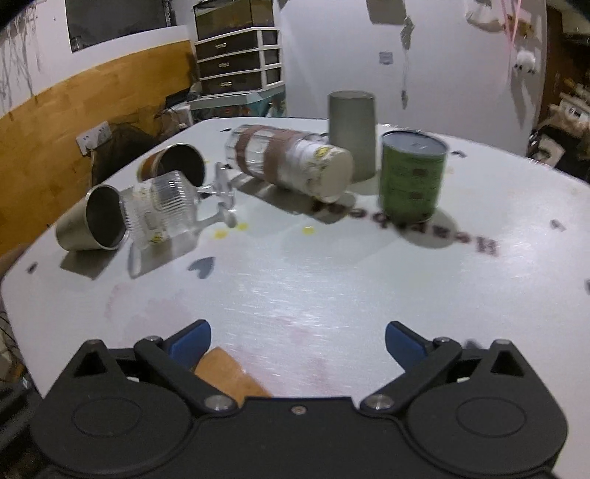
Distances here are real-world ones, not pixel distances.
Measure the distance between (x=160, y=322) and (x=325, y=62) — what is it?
3.954 feet

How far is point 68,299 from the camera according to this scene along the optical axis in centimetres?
24.4

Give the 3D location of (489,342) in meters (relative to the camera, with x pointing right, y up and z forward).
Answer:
(0.150, -0.070, 0.174)

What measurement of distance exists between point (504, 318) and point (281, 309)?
19.6cm

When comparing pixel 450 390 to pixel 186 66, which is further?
pixel 186 66

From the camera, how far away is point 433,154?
0.233m

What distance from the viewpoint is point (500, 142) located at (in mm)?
856

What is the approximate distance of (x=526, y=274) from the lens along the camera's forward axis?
0.704ft

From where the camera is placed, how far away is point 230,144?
35.3cm

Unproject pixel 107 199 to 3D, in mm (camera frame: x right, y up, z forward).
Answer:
(-258, 75, 295)

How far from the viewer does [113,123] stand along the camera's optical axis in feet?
2.950

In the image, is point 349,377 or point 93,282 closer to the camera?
point 349,377

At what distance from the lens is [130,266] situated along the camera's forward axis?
27.5 cm

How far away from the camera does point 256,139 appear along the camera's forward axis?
32.5cm

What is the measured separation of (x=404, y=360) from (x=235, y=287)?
169mm

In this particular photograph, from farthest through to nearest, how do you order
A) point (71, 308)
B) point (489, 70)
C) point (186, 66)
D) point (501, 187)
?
point (186, 66) > point (489, 70) > point (501, 187) > point (71, 308)

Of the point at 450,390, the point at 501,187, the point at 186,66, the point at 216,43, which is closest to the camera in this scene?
the point at 450,390

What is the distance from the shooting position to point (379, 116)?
1056 mm

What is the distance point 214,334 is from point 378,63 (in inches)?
45.75

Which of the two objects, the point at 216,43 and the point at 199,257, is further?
the point at 216,43

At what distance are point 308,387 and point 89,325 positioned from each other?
23.0 centimetres

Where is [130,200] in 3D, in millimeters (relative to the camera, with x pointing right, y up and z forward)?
(-179, 58, 245)

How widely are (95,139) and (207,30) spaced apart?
0.690 metres
